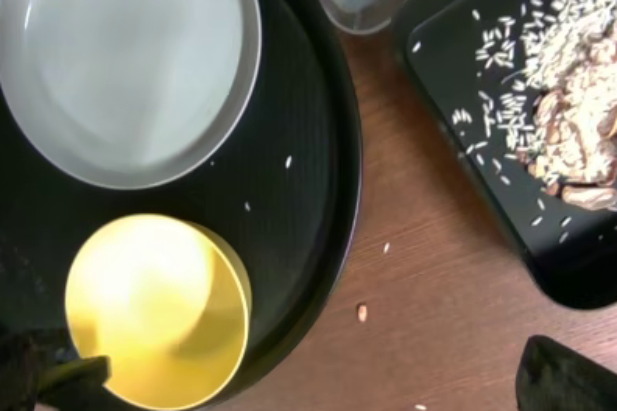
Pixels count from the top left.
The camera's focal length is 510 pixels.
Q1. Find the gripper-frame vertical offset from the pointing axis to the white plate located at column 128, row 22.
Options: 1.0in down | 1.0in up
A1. 1.0in up

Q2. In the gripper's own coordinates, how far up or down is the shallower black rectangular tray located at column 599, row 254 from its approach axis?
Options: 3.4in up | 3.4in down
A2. 3.4in down

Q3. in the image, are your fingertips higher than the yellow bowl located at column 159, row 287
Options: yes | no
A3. no

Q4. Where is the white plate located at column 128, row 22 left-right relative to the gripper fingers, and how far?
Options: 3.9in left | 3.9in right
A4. 3.9in left

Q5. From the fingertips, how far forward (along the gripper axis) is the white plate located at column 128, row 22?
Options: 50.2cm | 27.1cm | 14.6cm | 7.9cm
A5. 27.1cm

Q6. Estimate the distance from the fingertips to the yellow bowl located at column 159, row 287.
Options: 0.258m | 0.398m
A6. 0.258m

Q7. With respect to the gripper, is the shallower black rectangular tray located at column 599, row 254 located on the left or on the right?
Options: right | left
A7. right

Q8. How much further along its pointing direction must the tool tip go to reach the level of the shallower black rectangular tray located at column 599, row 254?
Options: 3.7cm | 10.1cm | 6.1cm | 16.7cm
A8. 16.7cm

